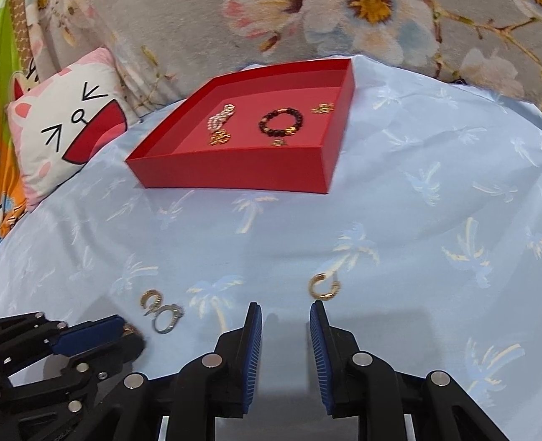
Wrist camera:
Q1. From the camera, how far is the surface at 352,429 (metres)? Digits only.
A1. 0.087

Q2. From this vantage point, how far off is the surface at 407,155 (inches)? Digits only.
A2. 9.0

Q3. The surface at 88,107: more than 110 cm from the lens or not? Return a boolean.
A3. false

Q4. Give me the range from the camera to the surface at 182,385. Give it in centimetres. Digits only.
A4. 6.1

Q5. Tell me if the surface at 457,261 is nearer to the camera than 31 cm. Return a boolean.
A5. true

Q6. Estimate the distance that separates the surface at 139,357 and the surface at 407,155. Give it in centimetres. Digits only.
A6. 28.8

